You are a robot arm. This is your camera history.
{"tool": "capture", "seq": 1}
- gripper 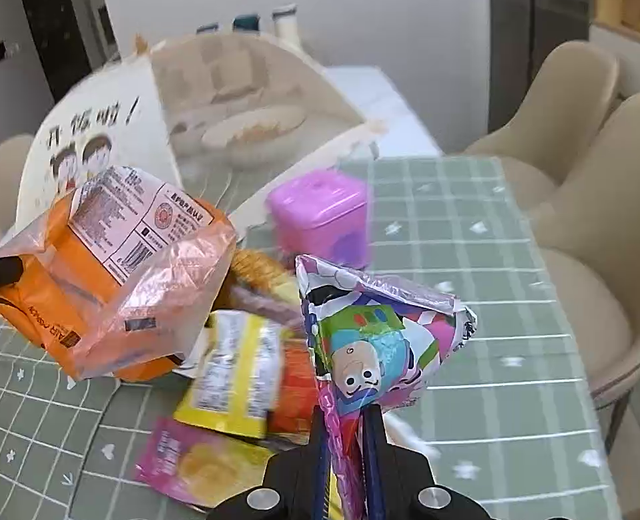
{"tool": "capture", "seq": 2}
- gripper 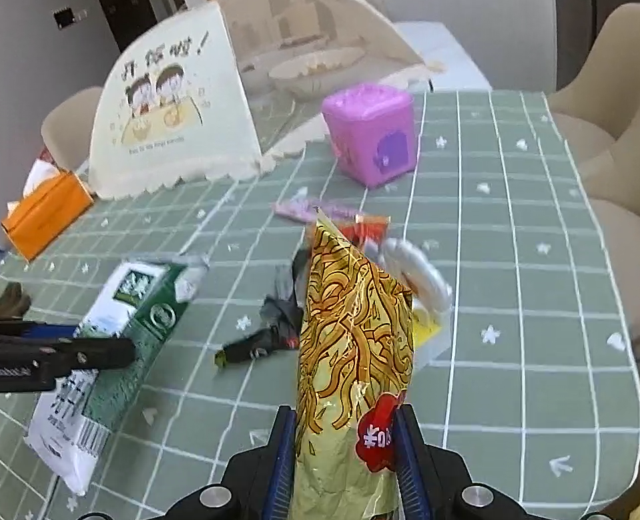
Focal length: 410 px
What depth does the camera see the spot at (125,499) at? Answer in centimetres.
24.4 cm.
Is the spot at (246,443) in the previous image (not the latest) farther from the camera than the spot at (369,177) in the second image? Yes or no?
No.
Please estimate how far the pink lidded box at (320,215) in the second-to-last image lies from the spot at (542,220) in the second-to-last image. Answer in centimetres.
76.1 cm.
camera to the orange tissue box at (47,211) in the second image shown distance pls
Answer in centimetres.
57.0 cm.
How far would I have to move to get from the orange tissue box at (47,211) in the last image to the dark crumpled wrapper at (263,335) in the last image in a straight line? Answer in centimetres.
50.8 cm.
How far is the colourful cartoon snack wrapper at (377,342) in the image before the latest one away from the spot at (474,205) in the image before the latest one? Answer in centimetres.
42.3 cm.
